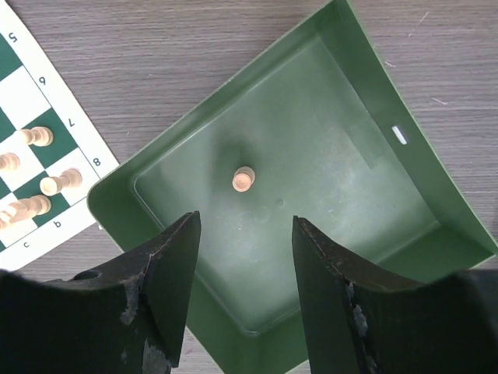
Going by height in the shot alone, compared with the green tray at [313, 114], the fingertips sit lower.
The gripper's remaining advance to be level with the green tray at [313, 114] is 109 millimeters.
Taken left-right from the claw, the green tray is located 51 millimeters right.
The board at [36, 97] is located 208 millimeters from the end effector's fingertips.
